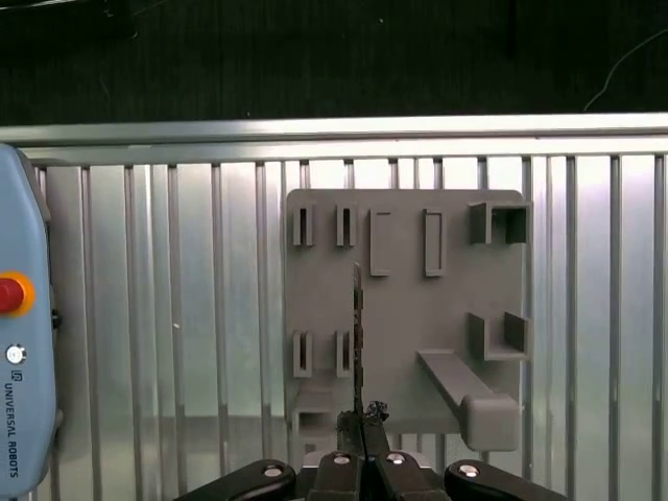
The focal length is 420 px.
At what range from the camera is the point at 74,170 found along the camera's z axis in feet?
1.209

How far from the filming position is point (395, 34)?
1177mm

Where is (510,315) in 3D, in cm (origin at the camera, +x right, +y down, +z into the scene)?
(15.3, 5.1, 35.4)

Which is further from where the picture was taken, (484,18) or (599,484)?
(484,18)

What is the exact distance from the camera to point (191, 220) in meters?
0.370

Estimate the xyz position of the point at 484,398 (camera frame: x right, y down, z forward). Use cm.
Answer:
(8.7, 8.1, 23.5)

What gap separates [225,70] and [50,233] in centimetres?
95.4

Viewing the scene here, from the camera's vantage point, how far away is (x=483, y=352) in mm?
329

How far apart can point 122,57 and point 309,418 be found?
123.6 centimetres

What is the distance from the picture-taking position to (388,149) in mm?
368

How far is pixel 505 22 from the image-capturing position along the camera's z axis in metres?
1.176

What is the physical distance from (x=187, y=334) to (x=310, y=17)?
1.102 meters

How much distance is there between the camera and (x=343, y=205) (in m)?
0.339

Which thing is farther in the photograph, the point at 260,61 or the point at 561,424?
the point at 260,61

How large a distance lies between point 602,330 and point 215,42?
1.200 meters

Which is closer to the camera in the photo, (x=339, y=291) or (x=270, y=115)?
(x=339, y=291)

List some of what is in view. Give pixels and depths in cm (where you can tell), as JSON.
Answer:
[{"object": "ram", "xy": [357, 334]}, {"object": "fixture plate", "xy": [407, 314], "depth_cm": 36.5}, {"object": "red button", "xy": [10, 295]}]

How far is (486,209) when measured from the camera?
12.75 inches
